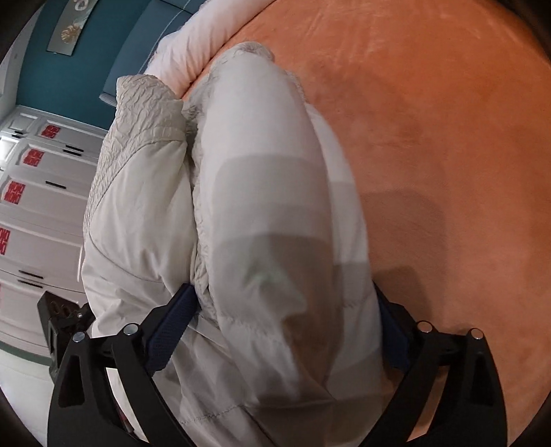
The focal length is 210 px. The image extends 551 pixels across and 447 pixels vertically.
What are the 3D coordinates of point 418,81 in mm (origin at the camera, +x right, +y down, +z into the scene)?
(102, -101, 101)

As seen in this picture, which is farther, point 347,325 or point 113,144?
point 113,144

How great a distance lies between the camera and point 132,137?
4.17 inches

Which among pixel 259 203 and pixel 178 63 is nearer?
pixel 259 203

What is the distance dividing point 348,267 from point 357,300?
0.60 inches

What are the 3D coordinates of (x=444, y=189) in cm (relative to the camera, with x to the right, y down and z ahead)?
(8.9, -1.8, 8.6)

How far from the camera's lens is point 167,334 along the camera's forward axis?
7.7cm

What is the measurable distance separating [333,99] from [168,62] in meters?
0.753

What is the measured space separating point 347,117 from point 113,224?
179mm

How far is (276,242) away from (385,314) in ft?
0.191

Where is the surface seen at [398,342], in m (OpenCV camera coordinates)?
(0.049, 0.047, 0.065)

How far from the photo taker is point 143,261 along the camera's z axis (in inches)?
4.20

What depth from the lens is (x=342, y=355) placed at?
77mm

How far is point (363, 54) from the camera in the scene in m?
0.138

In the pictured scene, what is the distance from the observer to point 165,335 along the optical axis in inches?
2.98

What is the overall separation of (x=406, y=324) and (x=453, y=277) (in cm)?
3.8

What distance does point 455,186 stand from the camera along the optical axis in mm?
81

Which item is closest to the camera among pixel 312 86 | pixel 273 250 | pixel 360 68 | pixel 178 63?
pixel 273 250

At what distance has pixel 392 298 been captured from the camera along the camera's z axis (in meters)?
0.094

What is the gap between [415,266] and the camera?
90mm

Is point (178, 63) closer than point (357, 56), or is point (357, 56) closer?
point (357, 56)

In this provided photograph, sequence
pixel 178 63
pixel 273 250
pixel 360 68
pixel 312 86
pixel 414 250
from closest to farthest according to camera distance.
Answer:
pixel 273 250
pixel 414 250
pixel 360 68
pixel 312 86
pixel 178 63

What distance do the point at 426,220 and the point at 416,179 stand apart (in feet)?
0.080
